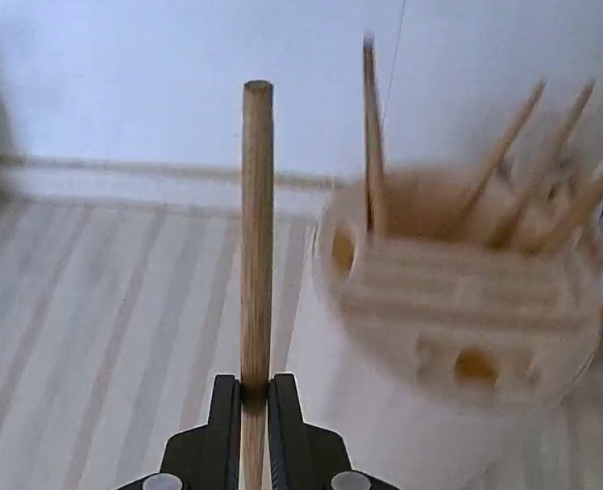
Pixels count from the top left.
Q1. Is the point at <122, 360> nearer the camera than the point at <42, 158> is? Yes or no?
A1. yes

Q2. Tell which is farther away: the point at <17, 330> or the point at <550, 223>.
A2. point at <17, 330>

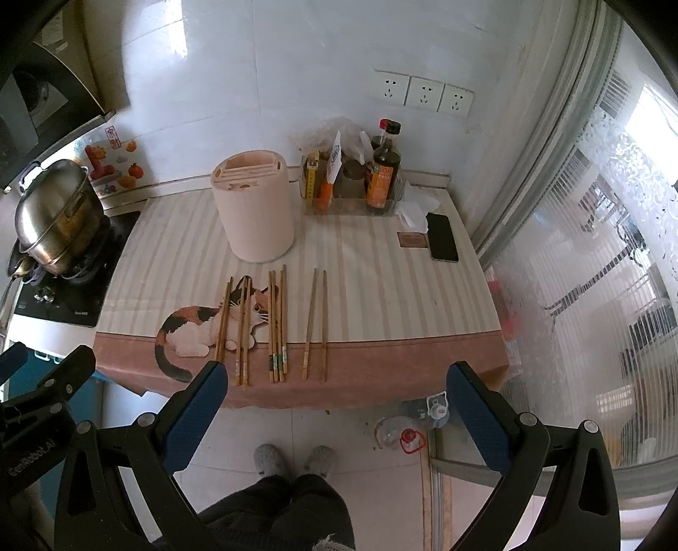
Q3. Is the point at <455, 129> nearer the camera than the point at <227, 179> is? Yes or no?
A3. no

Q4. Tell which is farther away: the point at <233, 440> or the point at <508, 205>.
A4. point at <233, 440>

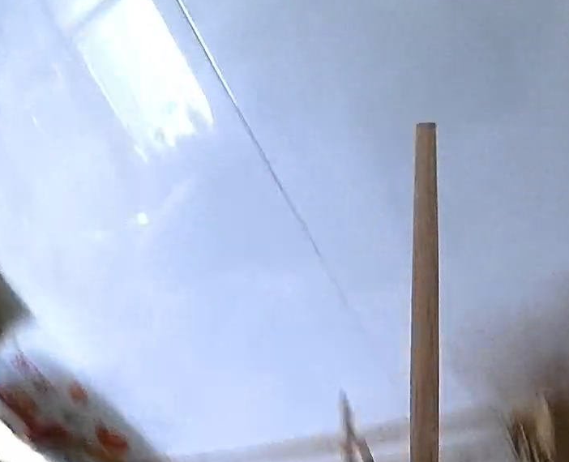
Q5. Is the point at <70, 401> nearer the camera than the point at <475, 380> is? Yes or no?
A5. no

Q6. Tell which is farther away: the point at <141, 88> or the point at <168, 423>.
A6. point at <168, 423>

